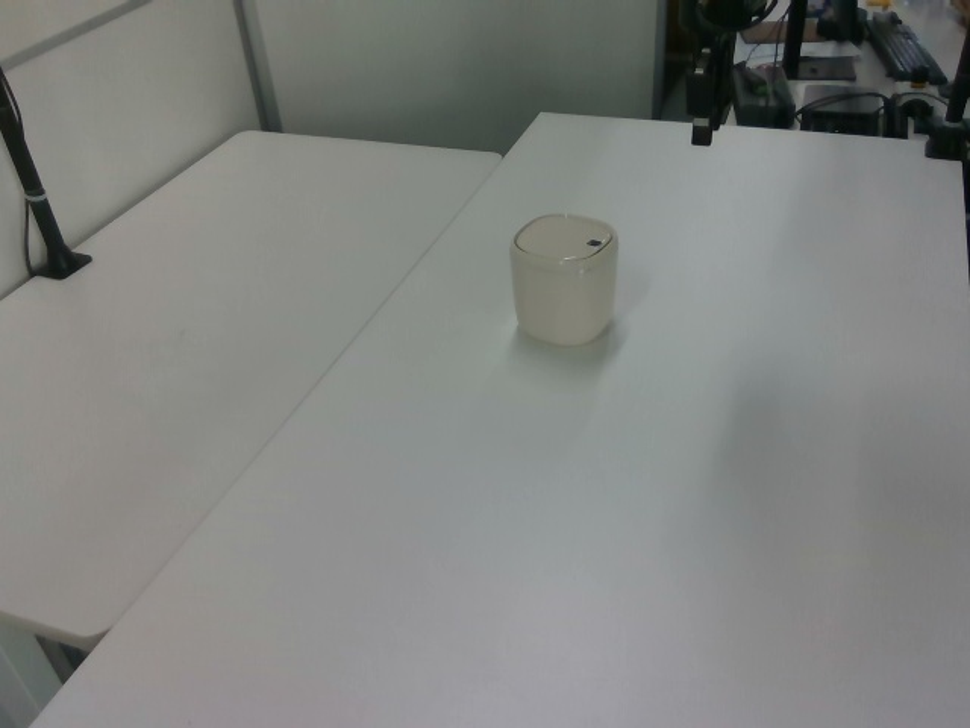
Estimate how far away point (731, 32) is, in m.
0.933
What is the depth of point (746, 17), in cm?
93.2
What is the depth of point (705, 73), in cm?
93.2
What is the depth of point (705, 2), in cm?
91.8
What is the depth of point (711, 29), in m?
0.931
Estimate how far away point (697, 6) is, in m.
0.924
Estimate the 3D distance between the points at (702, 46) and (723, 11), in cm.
3.9
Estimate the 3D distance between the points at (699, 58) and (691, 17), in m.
0.041
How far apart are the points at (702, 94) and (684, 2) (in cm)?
9.3
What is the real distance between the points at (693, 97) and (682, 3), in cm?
9.3
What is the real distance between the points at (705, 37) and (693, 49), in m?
0.034
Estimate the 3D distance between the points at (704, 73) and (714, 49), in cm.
3.2
